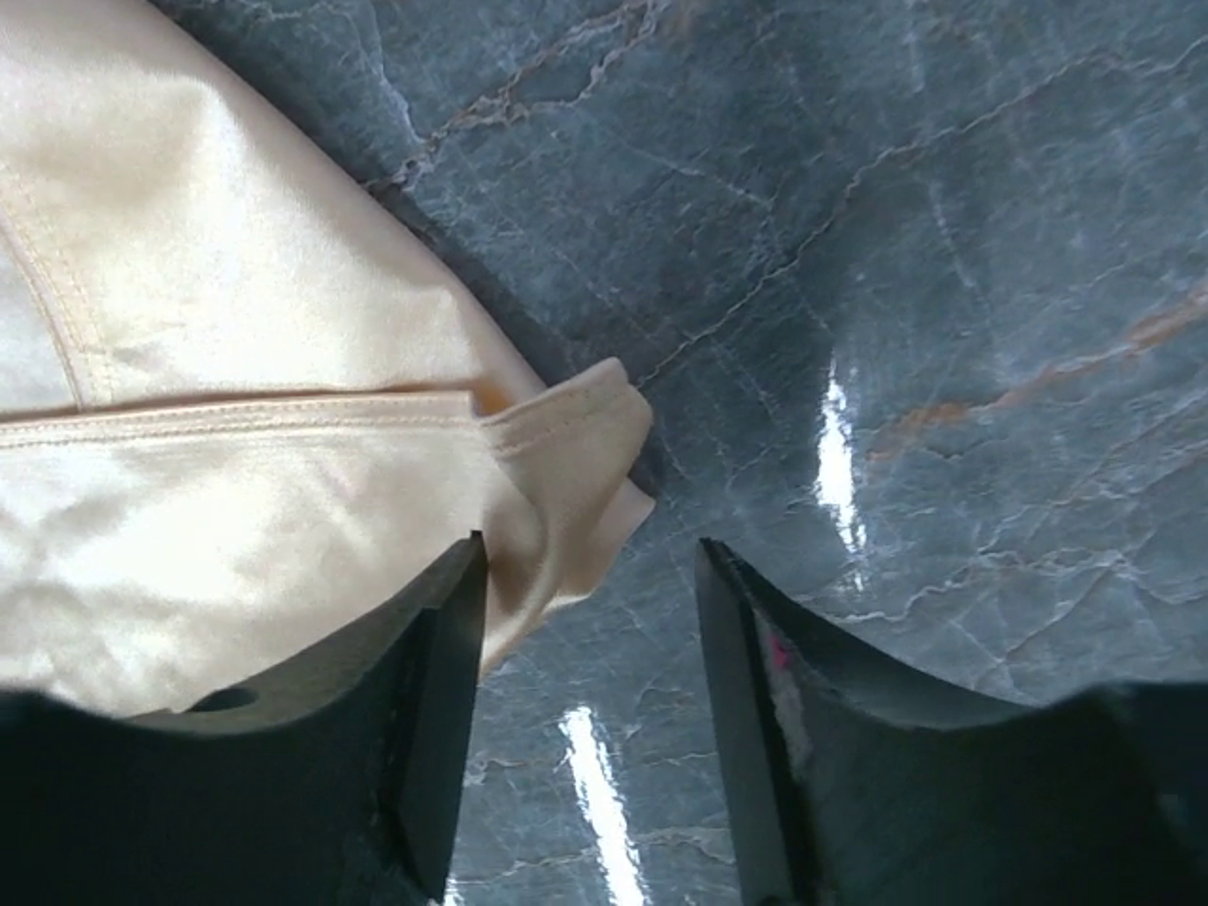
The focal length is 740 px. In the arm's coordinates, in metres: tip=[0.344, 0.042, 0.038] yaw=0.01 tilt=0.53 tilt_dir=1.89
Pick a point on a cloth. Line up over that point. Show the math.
Cloth: at (261, 406)
Spot straight below the gripper: (598, 539)
Gap right in the image ≈ -0.083 m
Gap up in the image ≈ 0.022 m
Image right, in the arm's axes = (cos(yaw), sin(yaw)) = (cos(0.01), sin(0.01)) = (1.000, 0.010)
Image up, in the arm's axes = (-sin(yaw), cos(yaw)) = (-0.010, 1.000)
Move = gap right × image right + gap up × image up = -0.083 × (1.000, 0.010) + 0.022 × (-0.010, 1.000) = (-0.083, 0.021) m
New position = tip + move = (0.344, 0.042) + (-0.083, 0.021) = (0.261, 0.063) m
Length of the move = √((-0.083)² + 0.021²) = 0.086 m
Lined up before the move (within 0.02 m)? 0.086 ≥ 0.02, so no
